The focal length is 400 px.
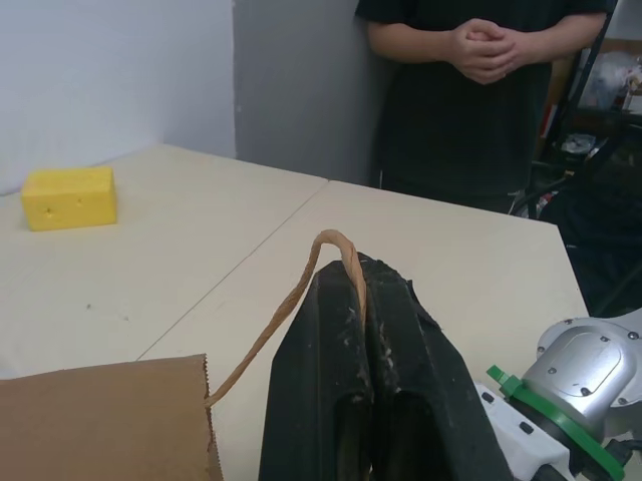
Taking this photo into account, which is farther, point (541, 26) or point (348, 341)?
point (541, 26)

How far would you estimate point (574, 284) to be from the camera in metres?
0.498

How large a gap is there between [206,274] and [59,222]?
0.705ft

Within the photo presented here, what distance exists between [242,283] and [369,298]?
14.61 inches

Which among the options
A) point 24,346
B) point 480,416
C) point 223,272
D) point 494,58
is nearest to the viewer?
point 480,416

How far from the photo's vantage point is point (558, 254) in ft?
1.871

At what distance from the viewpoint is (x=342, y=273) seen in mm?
80

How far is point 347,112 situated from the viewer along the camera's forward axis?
977 mm

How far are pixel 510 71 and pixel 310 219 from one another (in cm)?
52.0

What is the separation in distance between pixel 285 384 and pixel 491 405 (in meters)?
0.175

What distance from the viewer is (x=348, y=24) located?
35.08 inches

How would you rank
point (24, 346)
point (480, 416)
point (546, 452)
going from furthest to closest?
point (24, 346) > point (546, 452) > point (480, 416)

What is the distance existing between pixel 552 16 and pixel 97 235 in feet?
2.962

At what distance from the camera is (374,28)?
0.886 metres

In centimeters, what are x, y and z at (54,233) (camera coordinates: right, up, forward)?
(-31.9, 0.8, 48.2)

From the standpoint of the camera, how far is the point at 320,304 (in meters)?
0.070

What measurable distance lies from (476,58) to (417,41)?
0.446ft

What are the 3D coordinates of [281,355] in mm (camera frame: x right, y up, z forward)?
(-6, -19, 67)

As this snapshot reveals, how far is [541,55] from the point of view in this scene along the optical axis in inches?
30.15

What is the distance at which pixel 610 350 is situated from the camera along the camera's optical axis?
22.3cm

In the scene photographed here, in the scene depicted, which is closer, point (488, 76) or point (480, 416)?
point (480, 416)

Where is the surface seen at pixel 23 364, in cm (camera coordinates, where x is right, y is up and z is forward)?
(-23.0, -9.8, 31.1)

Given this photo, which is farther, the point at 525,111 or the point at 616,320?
the point at 525,111
